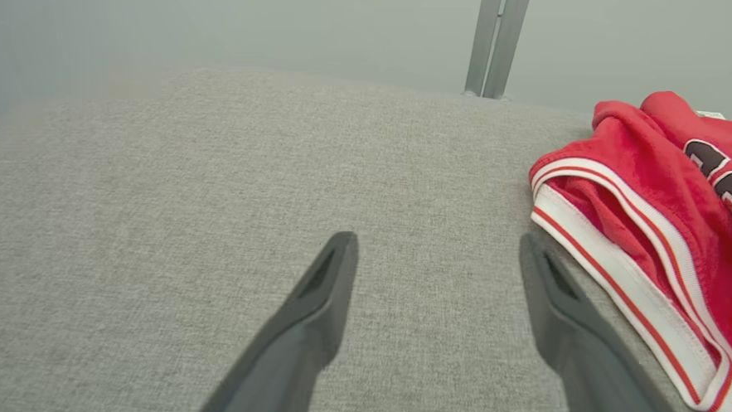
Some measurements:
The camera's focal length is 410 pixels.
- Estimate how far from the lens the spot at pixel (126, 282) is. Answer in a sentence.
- The distance from the camera to the spot at pixel (126, 282) is 217 mm.
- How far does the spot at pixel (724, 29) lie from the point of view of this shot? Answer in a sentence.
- The spot at pixel (724, 29) appears at a camera distance of 615 mm.
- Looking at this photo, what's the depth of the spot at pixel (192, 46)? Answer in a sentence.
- From where the picture was taken, the spot at pixel (192, 46) is about 761 mm away.
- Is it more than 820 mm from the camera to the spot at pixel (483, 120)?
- no
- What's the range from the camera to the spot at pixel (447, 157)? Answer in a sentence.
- From the lens, the spot at pixel (447, 157) is about 305 mm away.
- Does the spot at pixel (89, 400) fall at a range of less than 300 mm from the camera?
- yes
